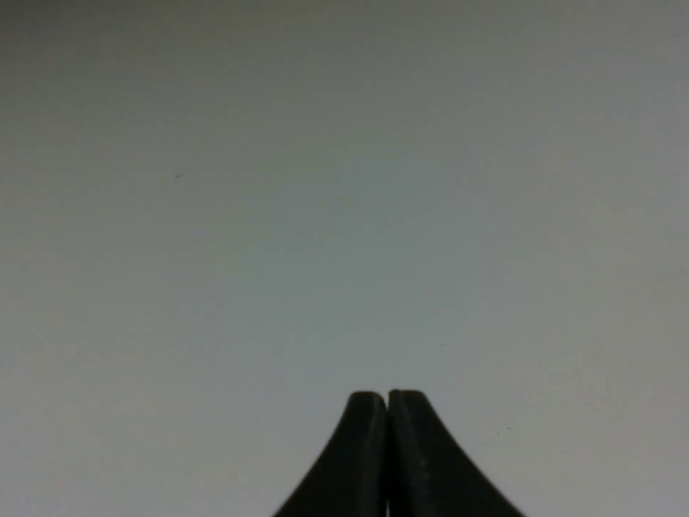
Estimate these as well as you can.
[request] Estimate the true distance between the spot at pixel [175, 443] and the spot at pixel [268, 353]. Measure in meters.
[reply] They're about 0.060 meters apart.
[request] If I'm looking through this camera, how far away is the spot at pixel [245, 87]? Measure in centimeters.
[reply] The camera is 38.6 centimeters from the spot at pixel [245, 87].
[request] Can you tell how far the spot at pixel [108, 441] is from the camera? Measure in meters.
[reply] Approximately 0.314 meters.
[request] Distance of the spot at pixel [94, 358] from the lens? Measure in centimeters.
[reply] Its depth is about 32.9 centimeters.
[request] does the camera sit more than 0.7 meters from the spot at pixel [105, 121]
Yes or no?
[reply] no
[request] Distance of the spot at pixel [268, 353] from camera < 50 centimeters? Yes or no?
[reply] yes
